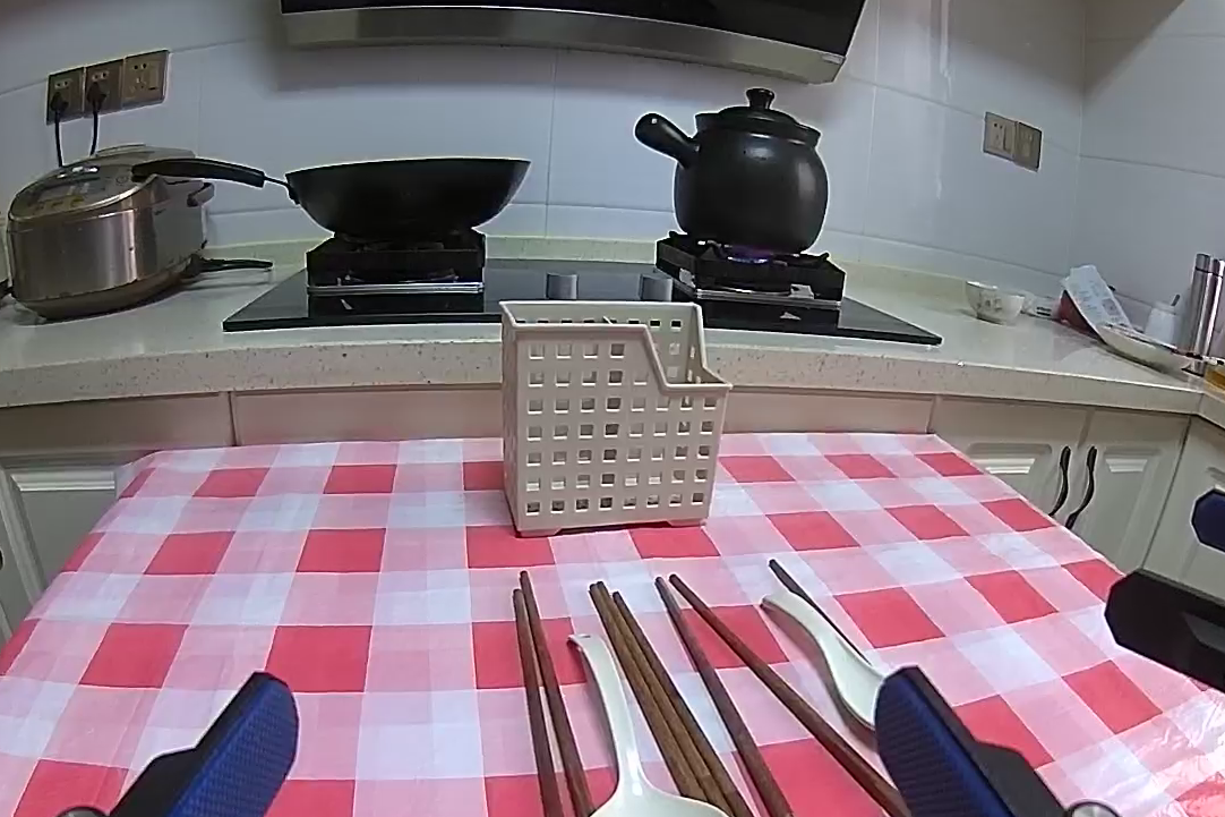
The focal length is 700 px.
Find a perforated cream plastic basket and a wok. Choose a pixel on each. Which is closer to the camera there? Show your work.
Perforated cream plastic basket: at (611, 399), depth ≈ 45.1 cm
Wok: at (410, 200), depth ≈ 71.8 cm
Comparison: 45.1 < 71.8
Answer: perforated cream plastic basket
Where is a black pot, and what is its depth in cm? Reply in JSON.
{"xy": [750, 184], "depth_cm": 79.7}
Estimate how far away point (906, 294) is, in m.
1.182
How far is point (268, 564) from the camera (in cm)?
42.3
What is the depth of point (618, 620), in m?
0.390
